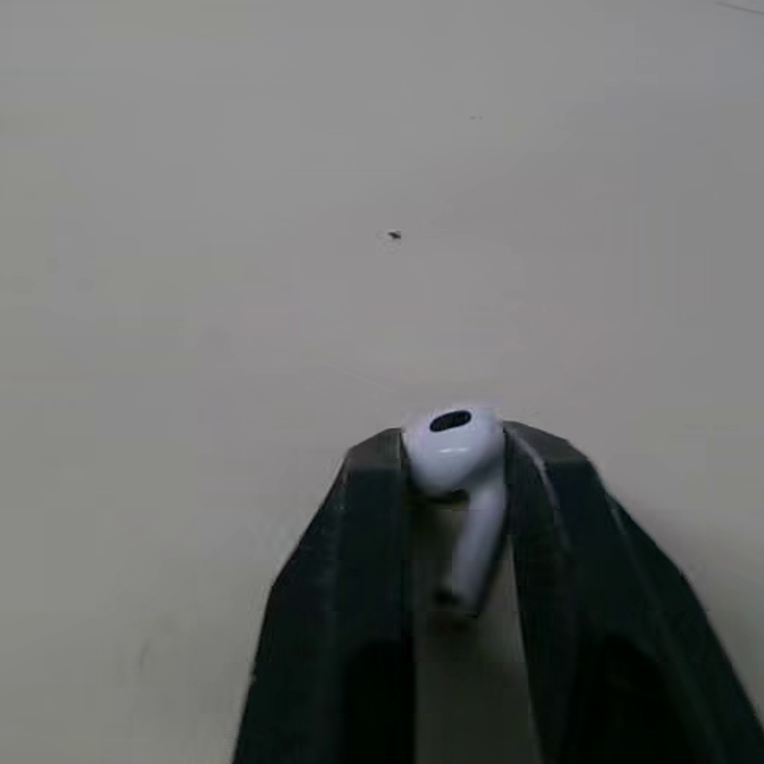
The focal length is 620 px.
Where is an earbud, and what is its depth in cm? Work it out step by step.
Pixel: (456, 444)
Opposite edges: (447, 409), (487, 589)
Size in the image = sqrt((487 - 447)^2 + (589 - 409)^2) = 184 px
True size: about 2.7 cm
Distance = focal length * true size / size in the image = 620 * 2.7 / 184 = 9.1 cm
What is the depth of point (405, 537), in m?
0.067
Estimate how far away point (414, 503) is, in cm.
9.3
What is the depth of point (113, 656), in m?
0.093
